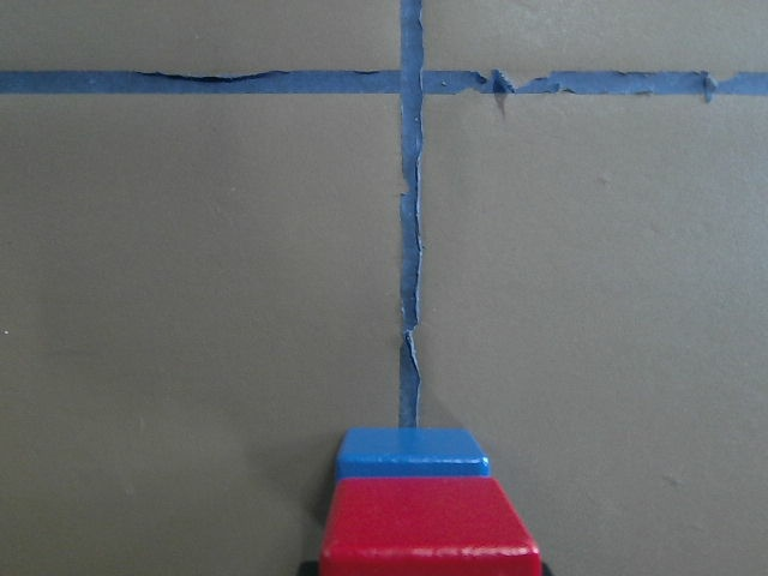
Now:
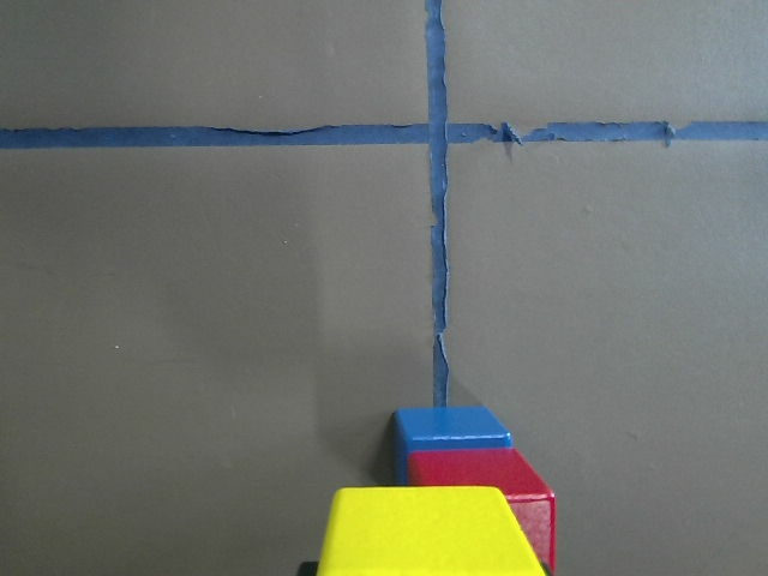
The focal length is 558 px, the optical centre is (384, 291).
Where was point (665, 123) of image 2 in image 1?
[704, 73]
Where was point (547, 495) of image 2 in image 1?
[528, 549]
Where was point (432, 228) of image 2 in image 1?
[402, 197]
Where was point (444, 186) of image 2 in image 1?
[418, 146]
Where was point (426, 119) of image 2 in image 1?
[397, 64]
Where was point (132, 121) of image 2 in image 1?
[47, 64]
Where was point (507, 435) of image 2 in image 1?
[483, 459]
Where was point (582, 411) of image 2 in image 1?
[600, 443]
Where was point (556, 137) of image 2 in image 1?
[561, 88]
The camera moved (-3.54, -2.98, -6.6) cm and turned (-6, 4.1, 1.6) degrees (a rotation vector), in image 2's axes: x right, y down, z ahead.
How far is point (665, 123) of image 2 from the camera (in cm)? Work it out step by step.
In image 1: (704, 73)
Lens distortion: small
Corrected for the turn = (704, 73) rotated by (6, -4.1, -1.6) degrees = (660, 4)
Disparity in y = 4 - 123 = -119 px
Pixels from centre = 4 - 291 = -287 px
Depth = (focal length * move down - pixels from centre * move ahead) / disparity = (558 * (-2.98) - (-287) * (-6.6)) / (-119) = (-1662.84 - 1894.2) / (-119) = -3557.04 / (-119) = 29.9 cm
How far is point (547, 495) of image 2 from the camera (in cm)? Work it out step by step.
In image 1: (528, 549)
Lens distortion: small
Corrected for the turn = (528, 549) rotated by (6, -4.1, -1.6) degrees = (487, 474)
Disparity in x = 487 - 547 = -60 px
Pixels from centre = 487 - 384 = 103 px
Depth = (focal length * move right - pixels from centre * move ahead) / disparity = (558 * (-3.54) - 103 * (-6.6)) / (-60) = (-1975.32 - (-679.8)) / (-60) = -1295.52 / (-60) = 21.6 cm
